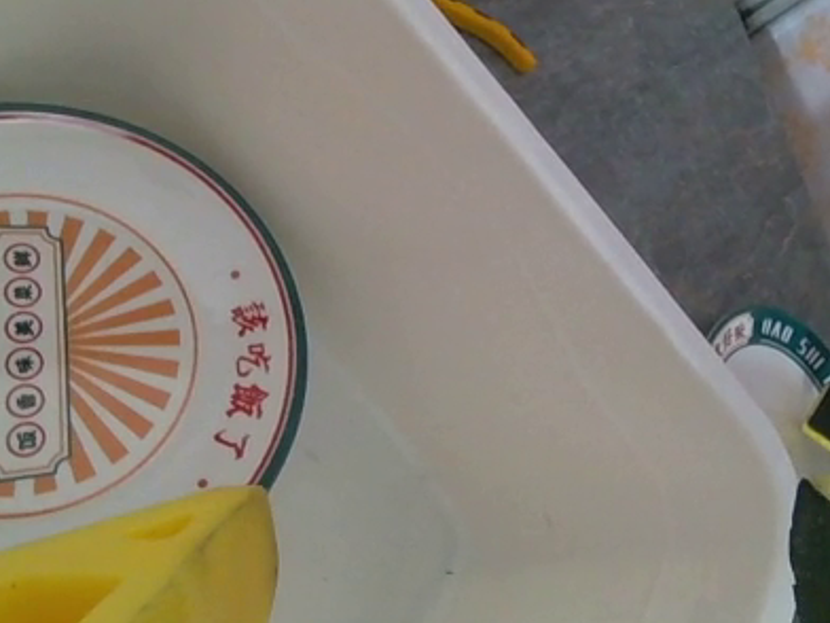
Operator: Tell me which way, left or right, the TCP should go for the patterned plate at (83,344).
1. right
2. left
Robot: 2
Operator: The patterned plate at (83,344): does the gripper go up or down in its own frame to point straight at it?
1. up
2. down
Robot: 2
